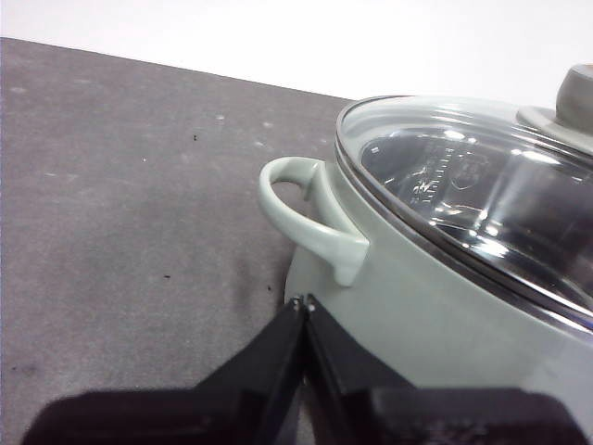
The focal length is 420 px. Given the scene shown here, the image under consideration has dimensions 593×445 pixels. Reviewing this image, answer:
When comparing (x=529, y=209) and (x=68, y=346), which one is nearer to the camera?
(x=68, y=346)

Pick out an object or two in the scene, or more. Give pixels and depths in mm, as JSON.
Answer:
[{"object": "lid", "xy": [462, 185], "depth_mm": 318}]

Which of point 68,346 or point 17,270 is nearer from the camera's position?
point 68,346

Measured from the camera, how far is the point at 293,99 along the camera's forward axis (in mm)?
709

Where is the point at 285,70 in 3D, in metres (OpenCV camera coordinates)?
(-0.031, -0.273, 0.754)

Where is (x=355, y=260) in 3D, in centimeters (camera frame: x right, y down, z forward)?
(2.2, 1.5, 17.4)

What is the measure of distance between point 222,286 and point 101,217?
4.81 inches

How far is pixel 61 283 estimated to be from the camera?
0.280 metres

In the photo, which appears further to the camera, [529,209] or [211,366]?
[529,209]

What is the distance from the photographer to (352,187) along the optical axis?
18.0 cm

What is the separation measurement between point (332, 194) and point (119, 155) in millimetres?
315

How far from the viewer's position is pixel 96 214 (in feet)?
1.136

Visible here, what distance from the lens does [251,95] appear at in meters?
0.675

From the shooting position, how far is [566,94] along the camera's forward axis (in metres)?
0.221

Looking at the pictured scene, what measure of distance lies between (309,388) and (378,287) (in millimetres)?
70

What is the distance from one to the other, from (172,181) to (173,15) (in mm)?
391

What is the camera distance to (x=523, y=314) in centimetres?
13.8

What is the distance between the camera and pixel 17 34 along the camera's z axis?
64.2 cm
